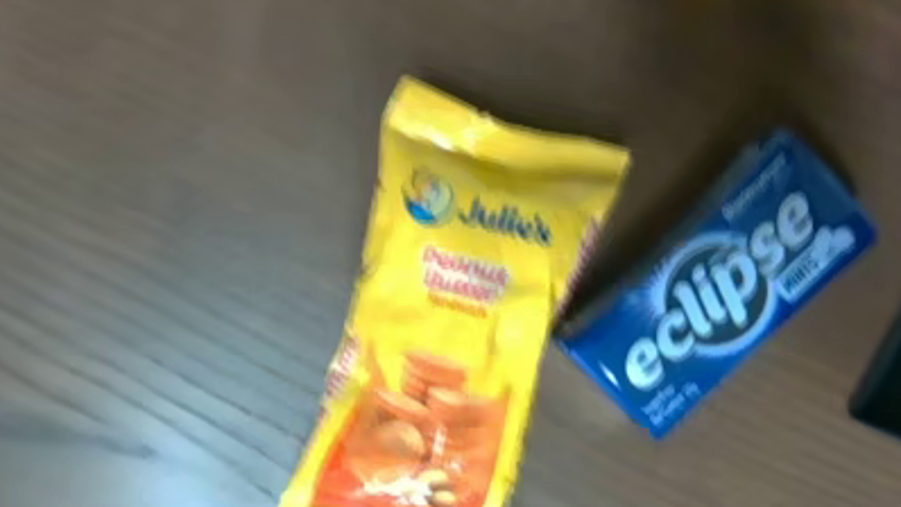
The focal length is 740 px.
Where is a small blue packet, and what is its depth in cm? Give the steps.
Location: (775, 234)
Edge pixels: (607, 390), (834, 172)
Apparent size = sqrt((834 - 607)^2 + (390 - 172)^2) = 315 px
Physical size ≈ 7.7 cm
Distance = focal length * physical size / apparent size = 740 * 7.7 / 315 = 18.1 cm
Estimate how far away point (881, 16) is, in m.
0.200
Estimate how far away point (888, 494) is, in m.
0.214
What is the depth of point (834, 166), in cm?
20.5
